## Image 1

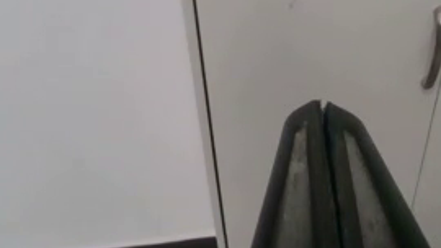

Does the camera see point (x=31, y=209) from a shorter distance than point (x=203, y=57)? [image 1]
No
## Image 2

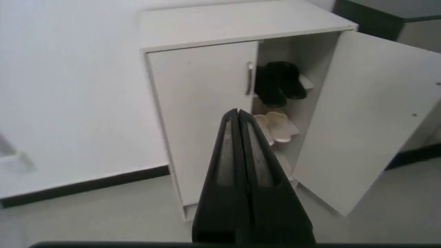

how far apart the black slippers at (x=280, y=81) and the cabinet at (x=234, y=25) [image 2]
It's about 269 millimeters.
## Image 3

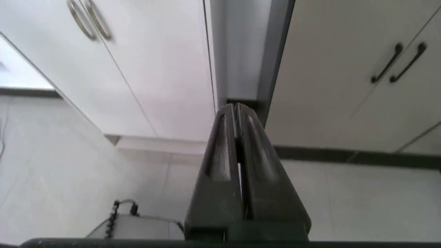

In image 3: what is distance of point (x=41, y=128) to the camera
Approximately 1117 millimeters.
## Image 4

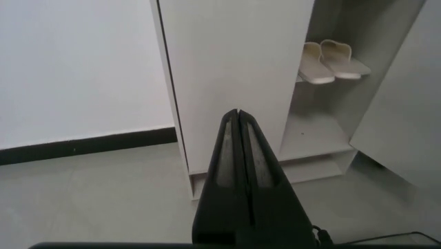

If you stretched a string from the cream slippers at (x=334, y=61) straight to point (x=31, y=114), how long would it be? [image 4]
About 915 millimeters, straight-line.
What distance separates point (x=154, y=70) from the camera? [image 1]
859 millimeters from the camera.
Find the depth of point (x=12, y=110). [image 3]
1168 millimeters or so.
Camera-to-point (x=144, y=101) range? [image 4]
Approximately 758 millimeters.
